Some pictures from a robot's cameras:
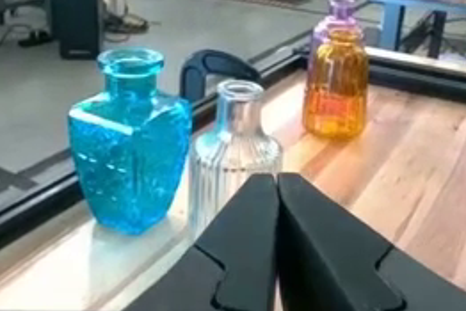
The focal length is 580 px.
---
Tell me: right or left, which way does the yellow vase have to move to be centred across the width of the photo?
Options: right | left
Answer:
left
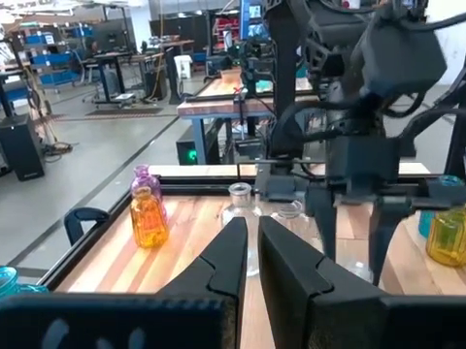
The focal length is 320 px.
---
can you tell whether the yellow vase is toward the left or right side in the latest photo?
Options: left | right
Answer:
left
